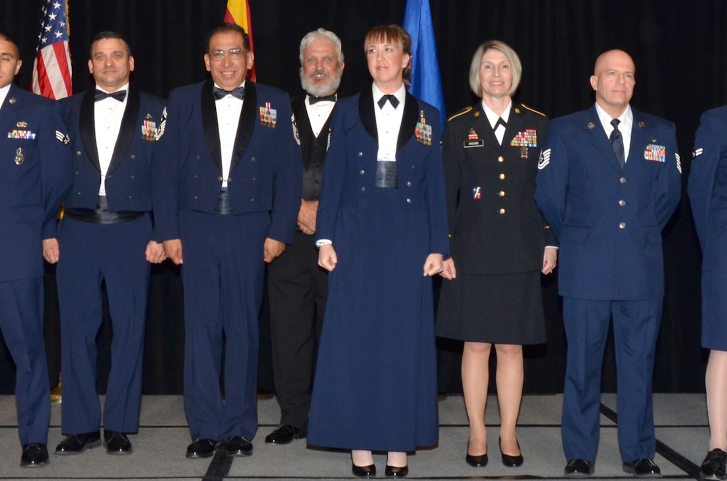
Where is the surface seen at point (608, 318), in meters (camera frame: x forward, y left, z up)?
(3.74, -0.90, -0.29)

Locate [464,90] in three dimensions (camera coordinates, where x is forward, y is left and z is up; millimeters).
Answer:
(5849, -583, 865)

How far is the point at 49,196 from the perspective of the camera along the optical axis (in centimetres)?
401

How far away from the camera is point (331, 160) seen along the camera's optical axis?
12.2 feet

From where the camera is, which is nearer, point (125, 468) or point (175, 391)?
point (125, 468)

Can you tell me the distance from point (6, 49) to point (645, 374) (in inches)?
108

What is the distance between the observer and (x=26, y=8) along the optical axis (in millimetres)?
5820

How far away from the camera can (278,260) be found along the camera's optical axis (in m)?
4.59

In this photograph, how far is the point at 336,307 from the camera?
3.71 meters

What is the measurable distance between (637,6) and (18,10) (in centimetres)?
359

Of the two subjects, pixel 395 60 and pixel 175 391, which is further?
pixel 175 391

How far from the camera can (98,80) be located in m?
4.18

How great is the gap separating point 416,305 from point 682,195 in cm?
287

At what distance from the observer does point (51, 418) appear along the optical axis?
4988 mm

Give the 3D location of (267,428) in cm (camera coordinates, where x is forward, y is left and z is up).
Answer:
(466, 44, -86)

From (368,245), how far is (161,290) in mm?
2422

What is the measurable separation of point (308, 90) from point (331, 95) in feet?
0.37

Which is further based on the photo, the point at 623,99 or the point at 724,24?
the point at 724,24

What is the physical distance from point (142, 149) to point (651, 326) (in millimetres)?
2109

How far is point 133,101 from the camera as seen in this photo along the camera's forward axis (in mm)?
4179

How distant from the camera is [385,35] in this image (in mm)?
3626
